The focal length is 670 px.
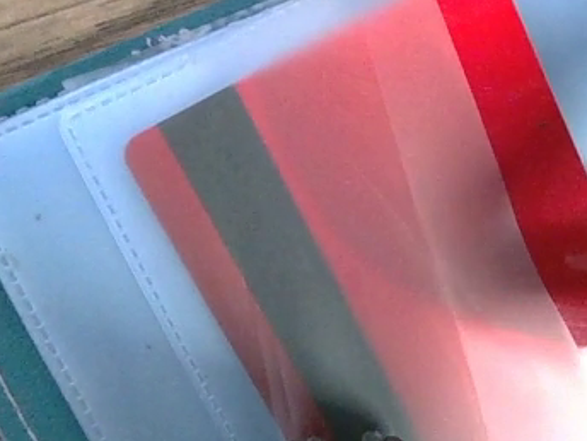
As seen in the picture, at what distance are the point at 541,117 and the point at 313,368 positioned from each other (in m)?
0.047

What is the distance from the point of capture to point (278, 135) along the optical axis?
0.088 meters

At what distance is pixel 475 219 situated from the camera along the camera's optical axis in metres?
0.091

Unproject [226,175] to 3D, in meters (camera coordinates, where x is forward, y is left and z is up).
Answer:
(0.088, 0.009, 0.006)

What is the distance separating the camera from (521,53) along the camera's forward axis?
0.294ft

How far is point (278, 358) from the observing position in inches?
3.63

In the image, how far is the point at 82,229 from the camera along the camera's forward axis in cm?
9.0

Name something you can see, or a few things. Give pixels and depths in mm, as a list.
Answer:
- red card [471,161]: 90 mm

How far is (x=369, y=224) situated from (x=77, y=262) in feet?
0.128

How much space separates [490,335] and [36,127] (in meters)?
0.068

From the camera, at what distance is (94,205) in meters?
0.089

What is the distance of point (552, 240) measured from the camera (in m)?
0.091

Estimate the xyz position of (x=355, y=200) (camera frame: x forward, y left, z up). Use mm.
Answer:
(90, -8, 3)

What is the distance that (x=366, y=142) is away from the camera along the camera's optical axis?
8.9cm

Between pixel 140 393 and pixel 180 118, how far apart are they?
0.037 meters
